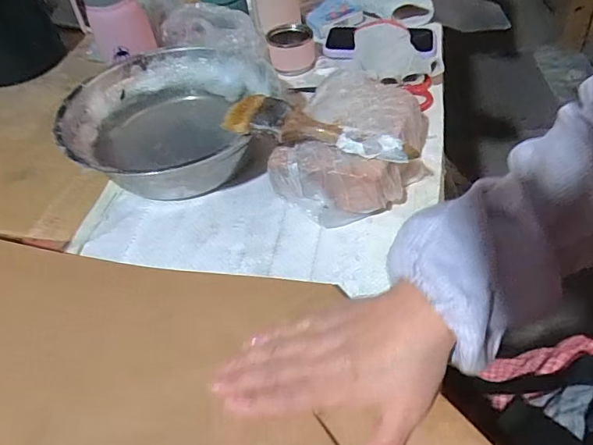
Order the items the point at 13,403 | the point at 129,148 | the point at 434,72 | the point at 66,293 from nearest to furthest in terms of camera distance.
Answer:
the point at 13,403 < the point at 66,293 < the point at 129,148 < the point at 434,72

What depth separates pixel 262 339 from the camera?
0.353 m

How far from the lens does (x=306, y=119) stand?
0.435 m

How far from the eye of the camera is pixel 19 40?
725 millimetres

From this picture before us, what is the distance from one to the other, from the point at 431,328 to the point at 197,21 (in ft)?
1.728

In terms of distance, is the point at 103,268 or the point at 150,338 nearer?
the point at 150,338

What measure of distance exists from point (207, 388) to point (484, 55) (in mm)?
1860

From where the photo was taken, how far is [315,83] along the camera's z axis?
63.1 centimetres

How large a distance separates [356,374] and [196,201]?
0.266 m

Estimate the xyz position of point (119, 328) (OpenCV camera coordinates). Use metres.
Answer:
(-0.143, 0.086, 0.379)

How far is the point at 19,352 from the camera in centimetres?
37.0

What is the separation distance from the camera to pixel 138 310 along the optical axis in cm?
39.0

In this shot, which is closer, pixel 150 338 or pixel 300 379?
pixel 300 379

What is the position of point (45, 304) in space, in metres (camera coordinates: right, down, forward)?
(-0.214, 0.070, 0.399)

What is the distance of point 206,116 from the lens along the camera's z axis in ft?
1.814

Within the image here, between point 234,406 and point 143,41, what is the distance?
485mm

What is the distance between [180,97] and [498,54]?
5.411ft

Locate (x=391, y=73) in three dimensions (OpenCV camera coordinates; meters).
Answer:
(0.117, -0.183, 0.577)

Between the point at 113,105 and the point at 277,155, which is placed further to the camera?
the point at 113,105

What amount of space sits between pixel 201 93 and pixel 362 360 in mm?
402

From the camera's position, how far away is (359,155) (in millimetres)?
423

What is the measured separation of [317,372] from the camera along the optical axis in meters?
0.316

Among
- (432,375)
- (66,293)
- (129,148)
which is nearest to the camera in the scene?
(432,375)
